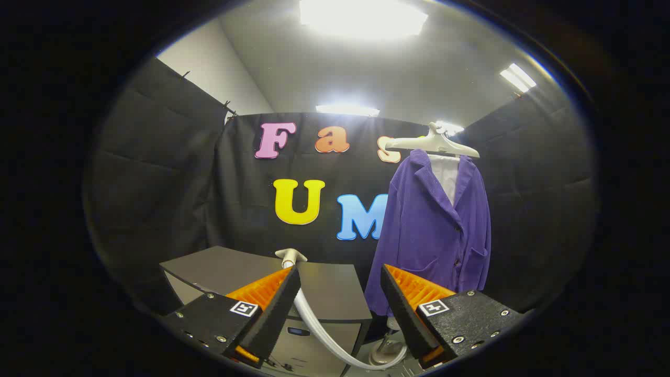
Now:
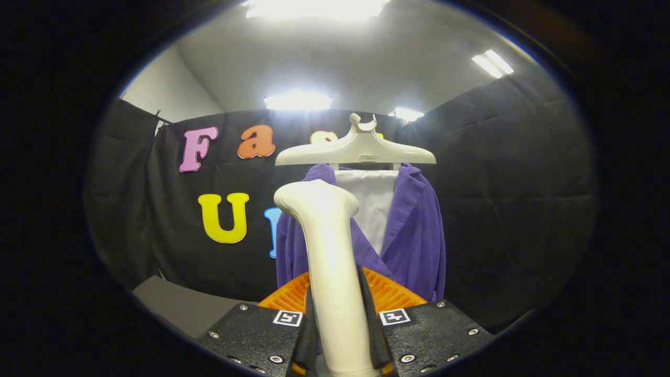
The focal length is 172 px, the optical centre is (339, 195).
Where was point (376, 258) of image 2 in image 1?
[453, 207]
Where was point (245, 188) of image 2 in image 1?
[321, 176]
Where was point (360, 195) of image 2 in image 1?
[440, 169]
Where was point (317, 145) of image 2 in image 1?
[412, 139]
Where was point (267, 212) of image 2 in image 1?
[340, 198]
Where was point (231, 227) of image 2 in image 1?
[304, 209]
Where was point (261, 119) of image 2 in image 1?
[335, 121]
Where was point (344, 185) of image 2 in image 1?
[432, 162]
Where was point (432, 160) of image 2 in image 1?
[477, 155]
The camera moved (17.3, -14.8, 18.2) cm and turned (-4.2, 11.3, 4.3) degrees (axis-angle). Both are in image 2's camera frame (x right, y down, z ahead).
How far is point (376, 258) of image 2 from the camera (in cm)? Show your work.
Match in image 1: (453, 207)
Lens distortion: too large to triangulate
Depth: about 28.9 cm
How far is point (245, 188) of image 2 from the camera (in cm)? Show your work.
Match in image 1: (321, 176)
Lens distortion: too large to triangulate
Depth: about 80.4 cm
